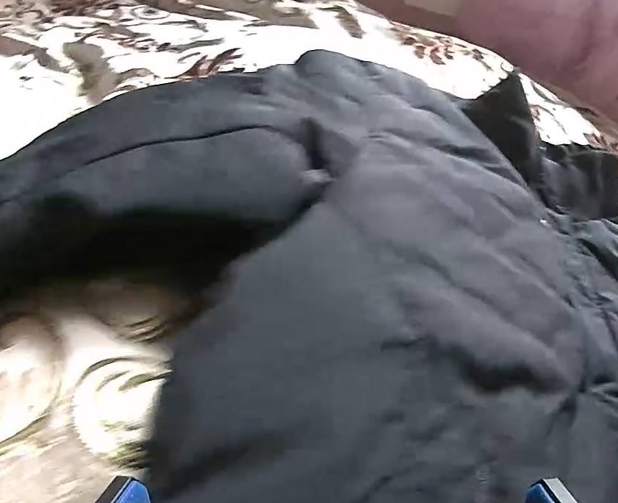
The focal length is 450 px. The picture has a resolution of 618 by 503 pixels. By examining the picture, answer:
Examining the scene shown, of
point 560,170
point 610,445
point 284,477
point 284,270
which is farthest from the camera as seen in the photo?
point 560,170

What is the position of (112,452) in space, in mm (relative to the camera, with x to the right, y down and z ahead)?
(-59, 56, 115)

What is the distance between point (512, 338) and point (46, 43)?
2.350 feet

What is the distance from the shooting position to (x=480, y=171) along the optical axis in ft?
1.032

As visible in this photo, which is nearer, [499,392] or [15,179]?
[15,179]

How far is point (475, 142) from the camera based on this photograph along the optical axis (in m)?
0.344

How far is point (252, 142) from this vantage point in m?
0.184

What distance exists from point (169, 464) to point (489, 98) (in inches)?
16.06

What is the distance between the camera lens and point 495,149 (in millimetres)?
358

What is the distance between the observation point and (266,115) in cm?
20.6

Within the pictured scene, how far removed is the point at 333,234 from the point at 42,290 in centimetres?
11.4

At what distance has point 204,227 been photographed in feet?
0.526

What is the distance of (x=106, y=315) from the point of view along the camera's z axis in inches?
5.64

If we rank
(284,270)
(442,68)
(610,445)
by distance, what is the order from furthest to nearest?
(442,68), (610,445), (284,270)

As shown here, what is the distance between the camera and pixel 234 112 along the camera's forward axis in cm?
19.8

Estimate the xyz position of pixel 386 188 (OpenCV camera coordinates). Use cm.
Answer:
(3.9, -3.3, 23.1)

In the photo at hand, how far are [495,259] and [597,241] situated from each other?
21.2cm

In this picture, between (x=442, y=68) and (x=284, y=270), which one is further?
(x=442, y=68)

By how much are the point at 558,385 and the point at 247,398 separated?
17.1 cm

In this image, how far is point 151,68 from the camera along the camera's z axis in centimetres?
44.5

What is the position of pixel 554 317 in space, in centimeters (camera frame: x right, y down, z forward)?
(15.3, 3.5, 25.3)

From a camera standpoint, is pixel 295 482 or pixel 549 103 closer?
pixel 295 482

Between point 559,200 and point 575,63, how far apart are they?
0.835 metres
